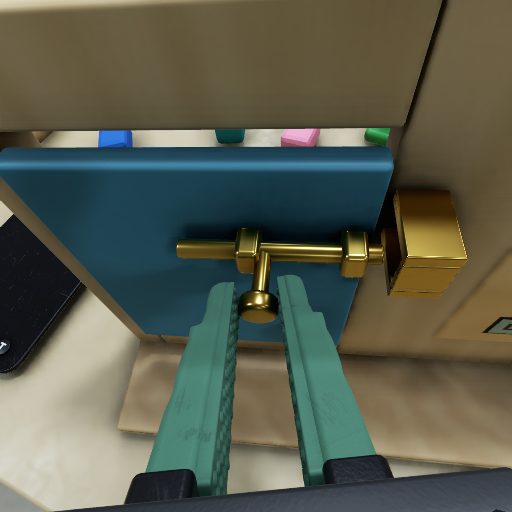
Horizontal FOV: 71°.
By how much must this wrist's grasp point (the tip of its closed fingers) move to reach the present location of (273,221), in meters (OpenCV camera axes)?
(0.008, -0.035, 0.004)

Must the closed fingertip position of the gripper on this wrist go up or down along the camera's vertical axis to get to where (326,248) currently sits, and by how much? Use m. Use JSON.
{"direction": "up", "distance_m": 0.022}

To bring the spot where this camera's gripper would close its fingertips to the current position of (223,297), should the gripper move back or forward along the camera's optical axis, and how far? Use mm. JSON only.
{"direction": "back", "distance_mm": 19}

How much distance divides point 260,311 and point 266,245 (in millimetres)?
35

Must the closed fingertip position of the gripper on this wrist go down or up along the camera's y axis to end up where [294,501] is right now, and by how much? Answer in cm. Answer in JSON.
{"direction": "down", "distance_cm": 1.8}

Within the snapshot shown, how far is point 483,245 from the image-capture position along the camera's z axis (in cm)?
19.7

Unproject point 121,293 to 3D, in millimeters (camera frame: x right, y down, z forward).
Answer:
(-95, 27, 255)

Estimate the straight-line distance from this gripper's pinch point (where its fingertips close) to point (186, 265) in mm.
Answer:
64

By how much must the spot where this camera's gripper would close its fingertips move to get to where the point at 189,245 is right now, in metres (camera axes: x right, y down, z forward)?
(-0.033, -0.023, 0.009)

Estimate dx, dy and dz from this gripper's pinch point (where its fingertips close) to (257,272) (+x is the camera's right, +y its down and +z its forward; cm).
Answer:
(0.0, -1.1, -0.2)

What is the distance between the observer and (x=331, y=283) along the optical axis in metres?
0.215

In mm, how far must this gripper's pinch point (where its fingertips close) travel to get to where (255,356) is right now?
223

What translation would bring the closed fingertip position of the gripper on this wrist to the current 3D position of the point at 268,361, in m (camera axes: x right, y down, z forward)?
(0.012, 0.090, 0.202)

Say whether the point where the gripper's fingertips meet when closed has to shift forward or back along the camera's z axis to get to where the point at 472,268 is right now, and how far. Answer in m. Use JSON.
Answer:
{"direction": "forward", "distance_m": 0.049}

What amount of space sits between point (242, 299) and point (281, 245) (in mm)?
33

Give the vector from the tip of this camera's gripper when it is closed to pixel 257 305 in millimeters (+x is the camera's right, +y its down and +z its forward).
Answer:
(0, 3, -16)

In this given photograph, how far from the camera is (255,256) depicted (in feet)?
0.545

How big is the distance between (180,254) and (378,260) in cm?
9.4

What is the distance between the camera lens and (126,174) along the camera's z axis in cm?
15.3

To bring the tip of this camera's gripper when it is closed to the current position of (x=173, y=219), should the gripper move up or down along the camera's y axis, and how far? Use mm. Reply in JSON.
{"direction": "up", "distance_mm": 36}
